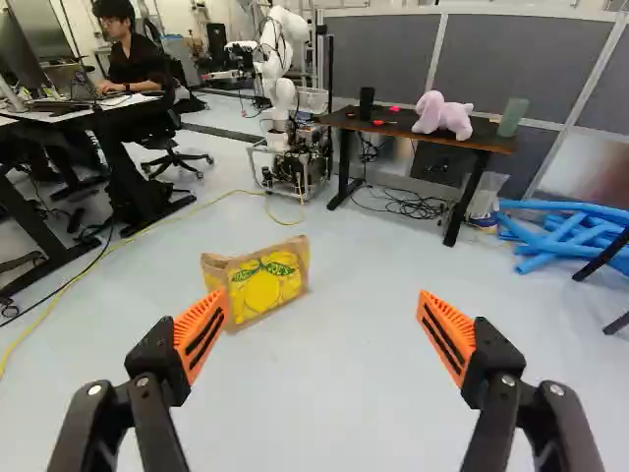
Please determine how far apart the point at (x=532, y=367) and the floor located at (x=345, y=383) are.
77.0 centimetres
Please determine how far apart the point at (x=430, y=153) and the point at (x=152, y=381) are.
207.7 centimetres
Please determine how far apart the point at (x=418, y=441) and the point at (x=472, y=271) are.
93.9 centimetres
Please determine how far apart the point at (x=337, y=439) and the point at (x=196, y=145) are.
341.2 centimetres
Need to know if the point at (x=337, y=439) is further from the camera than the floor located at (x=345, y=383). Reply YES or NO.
NO
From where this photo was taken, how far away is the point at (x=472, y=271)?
135.7 centimetres
